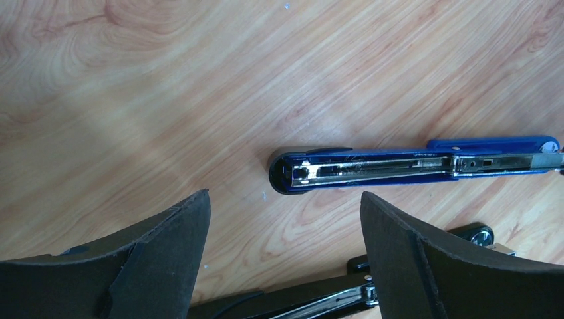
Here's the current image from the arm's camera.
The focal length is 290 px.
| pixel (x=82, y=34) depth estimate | 6.0 in |
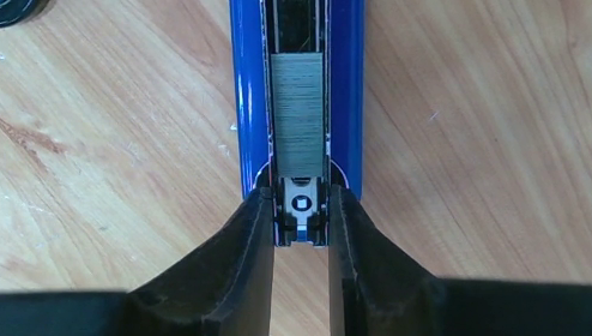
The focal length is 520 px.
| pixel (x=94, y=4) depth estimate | 5.4 in |
